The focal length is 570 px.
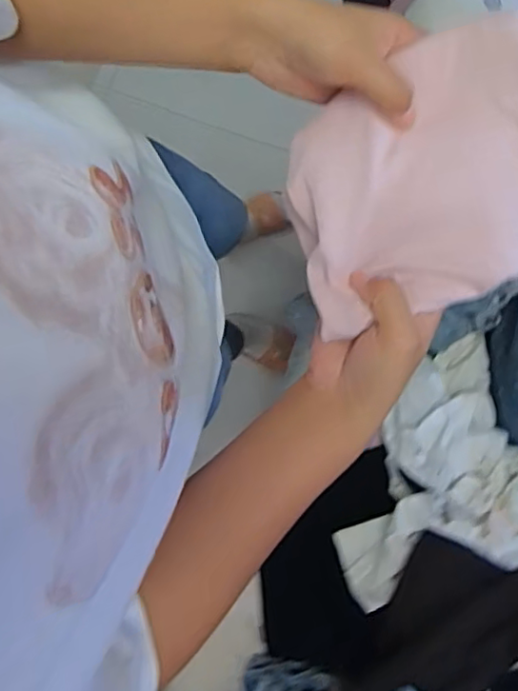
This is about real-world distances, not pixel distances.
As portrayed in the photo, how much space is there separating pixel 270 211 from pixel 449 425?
2.614 feet

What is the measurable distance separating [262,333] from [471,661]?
3.107 ft

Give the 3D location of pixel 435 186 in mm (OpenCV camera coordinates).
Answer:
(116, -107, 343)

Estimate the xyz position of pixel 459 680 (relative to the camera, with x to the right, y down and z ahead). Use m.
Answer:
(0.260, 0.391, 0.787)

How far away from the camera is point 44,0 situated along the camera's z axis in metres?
0.33

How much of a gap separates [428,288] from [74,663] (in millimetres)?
262

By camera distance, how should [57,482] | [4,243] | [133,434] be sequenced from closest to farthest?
[4,243]
[57,482]
[133,434]

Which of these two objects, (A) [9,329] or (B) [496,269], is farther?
(B) [496,269]

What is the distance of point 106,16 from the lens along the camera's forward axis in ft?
1.11

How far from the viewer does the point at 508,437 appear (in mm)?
835

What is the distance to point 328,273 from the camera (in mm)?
381

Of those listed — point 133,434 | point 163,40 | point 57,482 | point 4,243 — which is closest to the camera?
point 4,243

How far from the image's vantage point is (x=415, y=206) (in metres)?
0.35

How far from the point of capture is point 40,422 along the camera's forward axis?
0.26 m

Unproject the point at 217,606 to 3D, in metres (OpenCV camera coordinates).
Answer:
(-0.019, 0.161, 0.445)

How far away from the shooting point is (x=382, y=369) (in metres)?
0.38

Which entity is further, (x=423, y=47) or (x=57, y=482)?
(x=423, y=47)

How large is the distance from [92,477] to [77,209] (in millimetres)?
119

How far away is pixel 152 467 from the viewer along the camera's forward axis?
12.89 inches

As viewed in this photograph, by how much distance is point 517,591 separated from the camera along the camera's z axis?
2.570 feet

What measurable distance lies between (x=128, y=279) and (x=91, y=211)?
1.59 inches

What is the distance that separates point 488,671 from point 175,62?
0.80m

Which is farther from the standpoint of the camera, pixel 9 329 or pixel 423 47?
pixel 423 47
